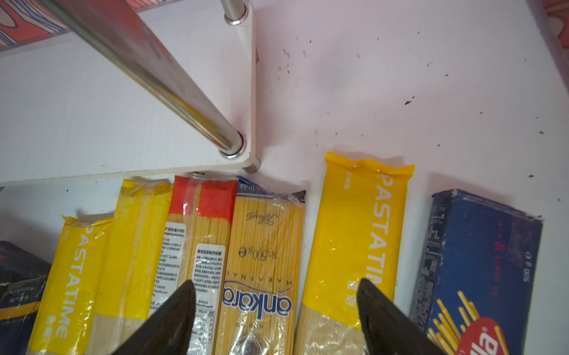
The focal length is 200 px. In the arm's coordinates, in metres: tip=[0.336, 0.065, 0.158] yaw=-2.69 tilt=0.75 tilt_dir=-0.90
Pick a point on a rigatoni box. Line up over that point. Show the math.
Rigatoni box: at (477, 271)
Going straight down, the gripper lands at: (294, 258)
Gap right in the picture ~ 0.156 m
Gap up in the picture ~ -0.006 m
Picture right, in the arm's axes = (cos(yaw), sin(yaw)) = (cos(-2.69), sin(-2.69)) = (-0.900, -0.436)
Picture up, in the arm's axes = (-sin(yaw), cos(yaw)) = (0.436, -0.900)
Move = gap right * picture right + gap up * picture up = 0.156 * (-0.900, -0.436) + (-0.006) * (0.436, -0.900) = (-0.143, -0.063) m
New position = tip + move = (0.336, 0.065) + (-0.143, -0.063) = (0.193, 0.002) m
Length of the move = sqrt((-0.143)**2 + (-0.063)**2) = 0.156 m
Lined up already (within 0.02 m)? 0.156 >= 0.02, so no
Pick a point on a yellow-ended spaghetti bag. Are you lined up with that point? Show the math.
Yellow-ended spaghetti bag: at (364, 193)
Going straight down, the gripper lands at: (294, 258)
Gap right in the picture ~ 0.077 m
Gap up in the picture ~ 0.063 m
Picture right, in the arm's axes = (cos(yaw), sin(yaw)) = (cos(-2.69), sin(-2.69)) = (-0.900, -0.436)
Picture up, in the arm's axes = (-sin(yaw), cos(yaw)) = (0.436, -0.900)
Move = gap right * picture right + gap up * picture up = 0.077 * (-0.900, -0.436) + 0.063 * (0.436, -0.900) = (-0.042, -0.090) m
New position = tip + move = (0.336, 0.065) + (-0.042, -0.090) = (0.294, -0.025) m
Length of the move = sqrt((-0.042)**2 + (-0.090)**2) = 0.099 m
Lined up (within 0.02 m)? 0.099 >= 0.02, so no
